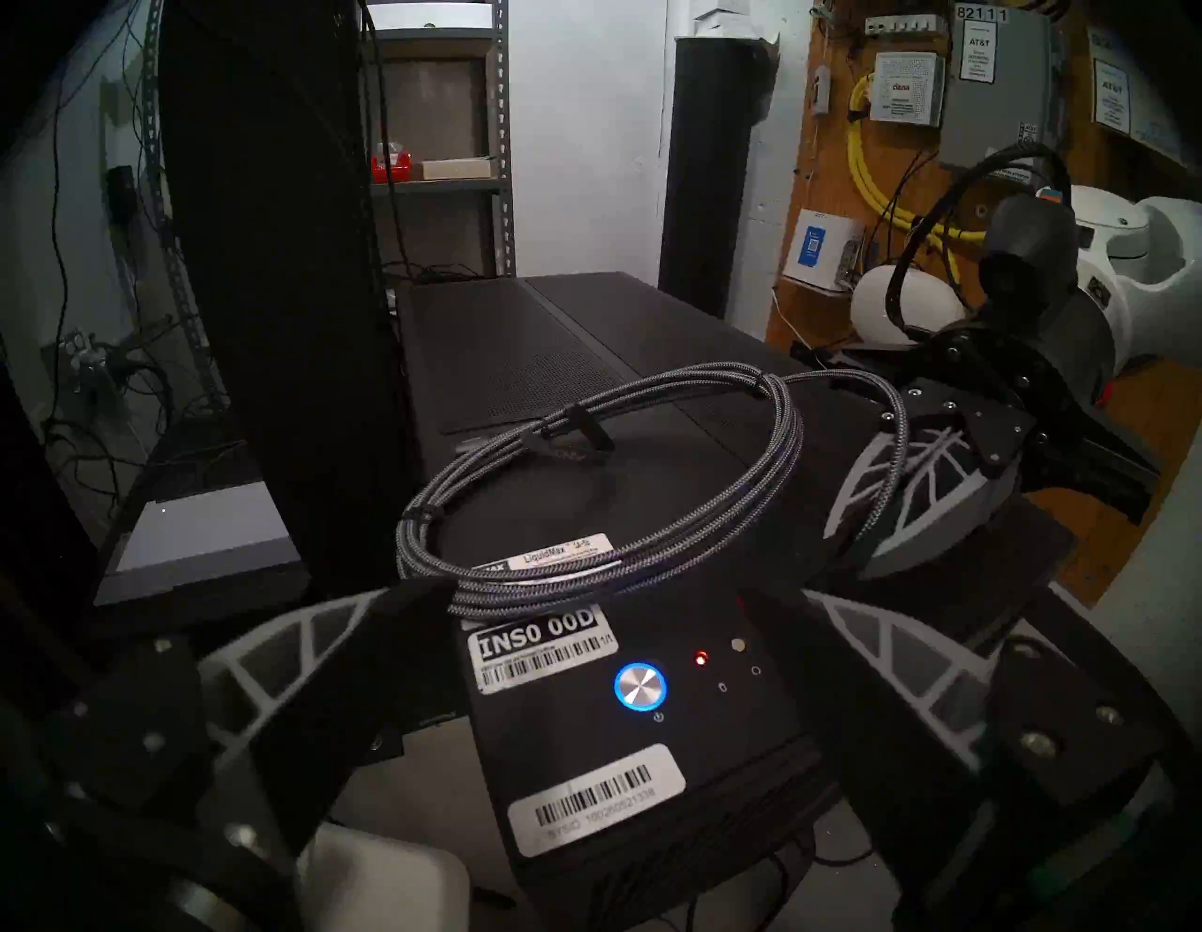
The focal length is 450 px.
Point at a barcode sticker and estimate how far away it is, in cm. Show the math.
Pixel: (596, 797)
Endpoints: (585, 773), (607, 827)
Size in pixels = sqrt((607 - 585)^2 + (827 - 773)^2) = 58 px
Physical size: about 1.6 cm
Depth = focal length * physical size / size in pixels = 450 * 1.6 / 58 = 12.4 cm
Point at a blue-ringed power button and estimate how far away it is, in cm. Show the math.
Pixel: (639, 686)
Endpoints: (622, 669), (659, 706)
Size in pixels = sqrt((659 - 622)^2 + (706 - 669)^2) = 52 px
Physical size: about 1.7 cm
Depth = focal length * physical size / size in pixels = 450 * 1.7 / 52 = 14.7 cm
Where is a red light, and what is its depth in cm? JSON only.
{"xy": [701, 660], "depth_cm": 16.1}
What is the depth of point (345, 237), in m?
0.328
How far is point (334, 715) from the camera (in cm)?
7.0
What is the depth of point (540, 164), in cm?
146.4
